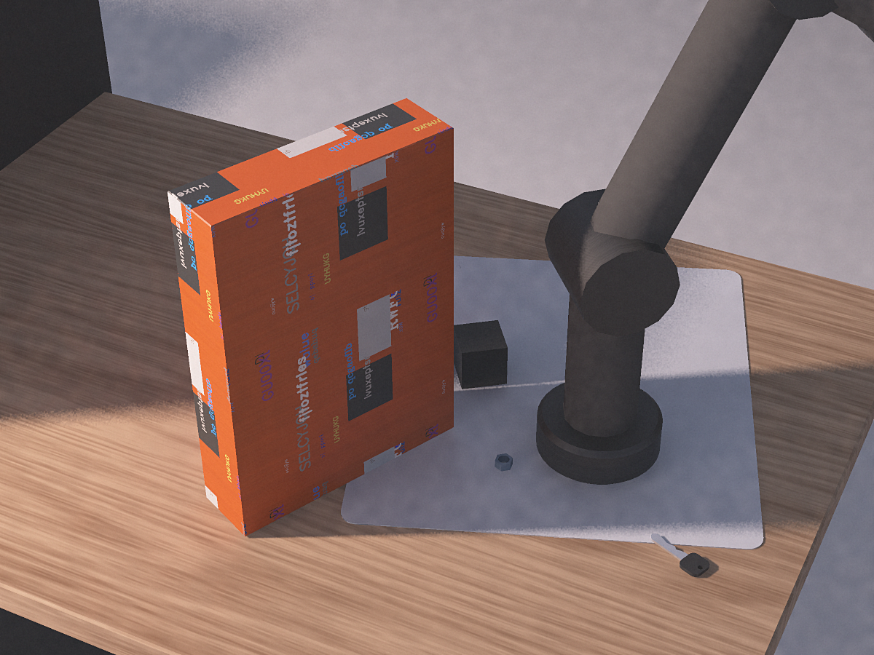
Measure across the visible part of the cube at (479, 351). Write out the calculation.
Physical span ≈ 5.4 cm
Opposite edges: (476, 322), (484, 386)
Span in the image = sqrt((484 - 476)^2 + (386 - 322)^2) = 64 px
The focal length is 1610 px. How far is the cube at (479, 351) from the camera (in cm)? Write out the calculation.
Depth = focal length * physical span / span in the image = 1610 * 5.4 / 64 = 135.8 cm
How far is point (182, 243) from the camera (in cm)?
109.9
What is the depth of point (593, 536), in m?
1.222
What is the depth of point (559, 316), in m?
1.441
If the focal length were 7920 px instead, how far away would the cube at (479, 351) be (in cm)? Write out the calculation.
Depth = focal length * physical span / span in the image = 7920 * 5.4 / 64 = 668.2 cm
